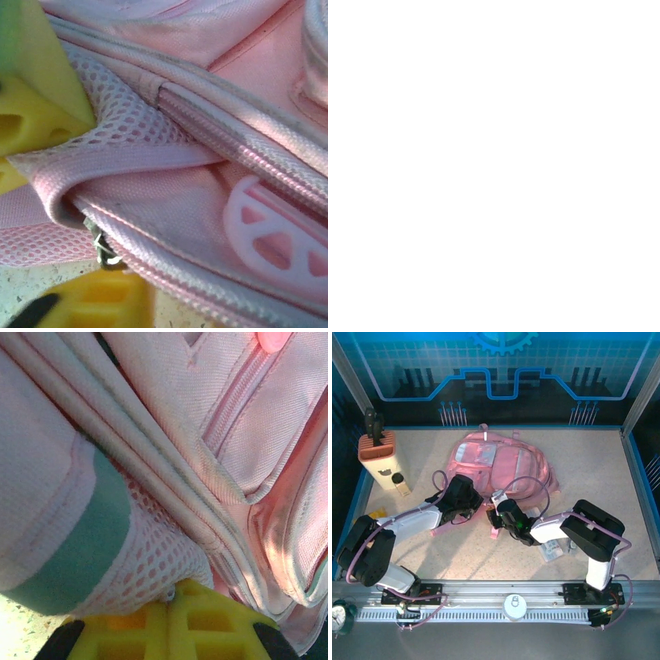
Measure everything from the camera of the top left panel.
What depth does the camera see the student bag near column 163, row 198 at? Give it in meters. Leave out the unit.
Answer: 0.068
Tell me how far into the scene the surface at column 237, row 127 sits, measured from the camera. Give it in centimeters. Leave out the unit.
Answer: 7.5
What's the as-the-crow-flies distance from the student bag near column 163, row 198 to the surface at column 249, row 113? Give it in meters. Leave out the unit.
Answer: 0.035
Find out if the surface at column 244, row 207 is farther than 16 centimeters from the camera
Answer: no
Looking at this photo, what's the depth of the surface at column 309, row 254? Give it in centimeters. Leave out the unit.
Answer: 6.0
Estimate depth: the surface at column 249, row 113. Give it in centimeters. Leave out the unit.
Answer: 7.6
